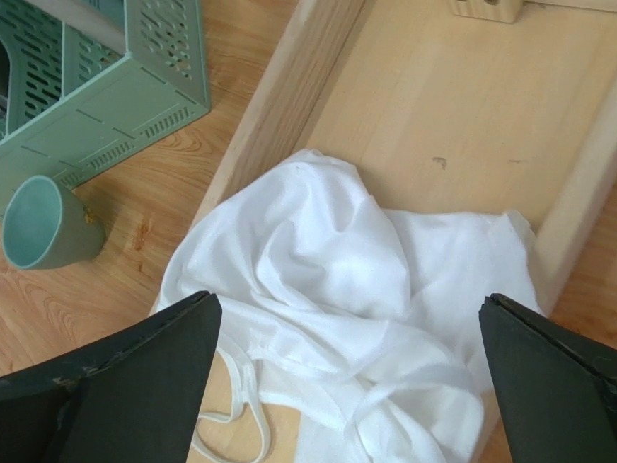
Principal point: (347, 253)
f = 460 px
**Question:** where is the cup relative to the camera? answer as x, y, z in millimetres, using x right, y down, z forward.
**Answer:** (-310, -43, 452)

